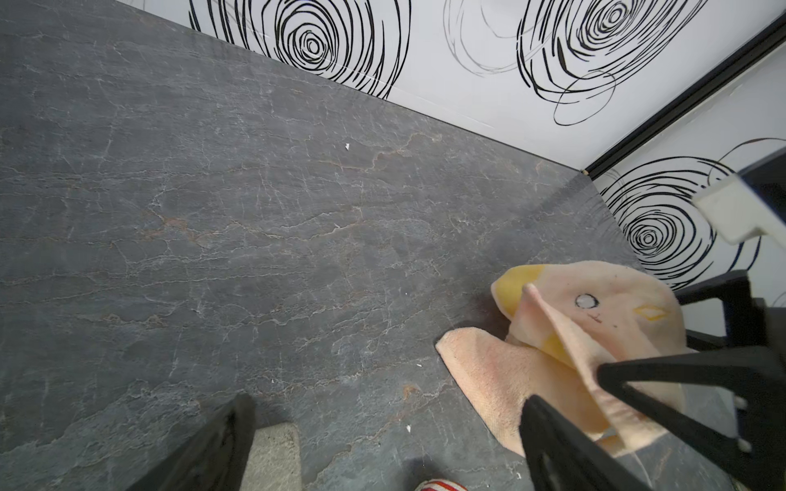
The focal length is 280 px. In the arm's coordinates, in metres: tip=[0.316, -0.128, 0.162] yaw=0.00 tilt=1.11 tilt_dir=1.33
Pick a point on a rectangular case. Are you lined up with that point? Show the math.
Rectangular case: pixel (274, 458)
Spot straight below the gripper: (304, 425)
Offset right in the image ~ -0.022 m
Offset up in the image ~ -0.019 m
Image right, in the arm's axes = (cos(yaw), sin(yaw)) = (cos(0.00), sin(0.00)) = (1.000, 0.000)
Image up, in the arm's axes = (-sin(yaw), cos(yaw)) = (0.000, 1.000)
Move = offset right * image right + offset up * image up = -0.022 * (1.000, 0.000) + (-0.019) * (0.000, 1.000) = (-0.022, -0.019) m
New position = tip + move = (0.316, -0.128) + (-0.022, -0.019) = (0.294, -0.147) m
Length of the move = sqrt((-0.022)**2 + (-0.019)**2) = 0.029 m
Lined up (within 0.02 m)? 0.029 >= 0.02, so no
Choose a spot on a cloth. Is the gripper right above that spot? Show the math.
Cloth: pixel (532, 370)
Spot straight below the gripper: (304, 425)
Offset right in the image ~ 0.203 m
Offset up in the image ~ 0.042 m
Image right, in the arm's axes = (cos(yaw), sin(yaw)) = (cos(0.00), sin(0.00)) = (1.000, 0.000)
Image up, in the arm's axes = (-sin(yaw), cos(yaw)) = (0.000, 1.000)
Move = offset right * image right + offset up * image up = 0.203 * (1.000, 0.000) + 0.042 * (0.000, 1.000) = (0.203, 0.042) m
New position = tip + move = (0.316, -0.128) + (0.203, 0.042) = (0.519, -0.086) m
Length of the move = sqrt(0.203**2 + 0.042**2) = 0.207 m
Lined up (within 0.02 m)? 0.207 >= 0.02, so no
